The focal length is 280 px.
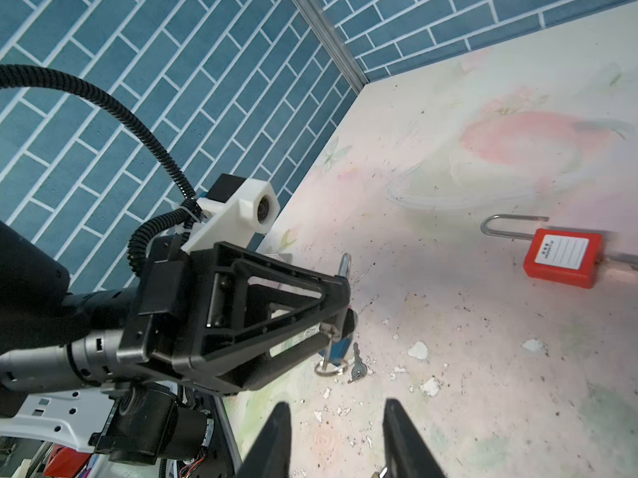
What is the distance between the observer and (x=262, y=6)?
654 millimetres

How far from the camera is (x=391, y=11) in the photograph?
1.918 feet

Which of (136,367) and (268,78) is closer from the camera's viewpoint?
(136,367)

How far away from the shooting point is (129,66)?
0.561 meters

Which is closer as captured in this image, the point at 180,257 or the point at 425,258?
the point at 180,257

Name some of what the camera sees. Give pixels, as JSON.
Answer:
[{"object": "thin metal key", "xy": [331, 343]}]

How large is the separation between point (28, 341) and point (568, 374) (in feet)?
1.115

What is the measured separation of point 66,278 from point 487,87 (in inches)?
20.71

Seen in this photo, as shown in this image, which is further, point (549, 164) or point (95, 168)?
point (95, 168)

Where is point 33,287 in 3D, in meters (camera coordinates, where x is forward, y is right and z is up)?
(0.146, -0.140, -0.023)

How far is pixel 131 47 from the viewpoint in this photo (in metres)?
0.558

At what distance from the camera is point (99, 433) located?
1.123 feet

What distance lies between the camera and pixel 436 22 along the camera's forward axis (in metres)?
0.544

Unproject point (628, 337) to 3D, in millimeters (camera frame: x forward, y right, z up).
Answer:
(189, 221, -65)

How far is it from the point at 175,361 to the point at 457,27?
0.654 metres

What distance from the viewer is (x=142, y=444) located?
1.189ft

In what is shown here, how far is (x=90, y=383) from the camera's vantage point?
0.167m

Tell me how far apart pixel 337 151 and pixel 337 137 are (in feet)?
0.187
